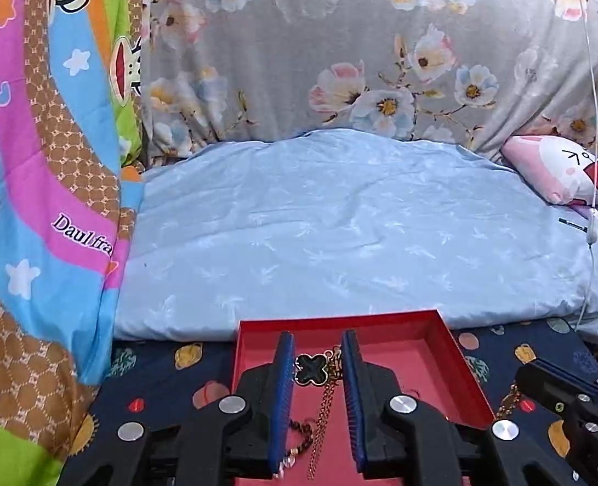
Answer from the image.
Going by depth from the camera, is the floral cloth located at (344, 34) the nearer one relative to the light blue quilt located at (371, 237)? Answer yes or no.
No
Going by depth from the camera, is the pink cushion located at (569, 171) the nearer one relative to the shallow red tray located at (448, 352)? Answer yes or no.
No
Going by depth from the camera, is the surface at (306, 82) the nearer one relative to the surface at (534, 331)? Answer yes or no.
No
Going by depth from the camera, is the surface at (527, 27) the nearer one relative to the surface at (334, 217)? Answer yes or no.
No
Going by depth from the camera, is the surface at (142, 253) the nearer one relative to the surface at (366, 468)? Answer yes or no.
No
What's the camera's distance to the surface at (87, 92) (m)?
Its depth is about 0.549 metres.
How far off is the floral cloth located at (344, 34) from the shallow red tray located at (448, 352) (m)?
Best guess: 0.924 metres.
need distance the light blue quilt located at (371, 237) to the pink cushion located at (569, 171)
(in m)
Somewhere around 0.744 metres.
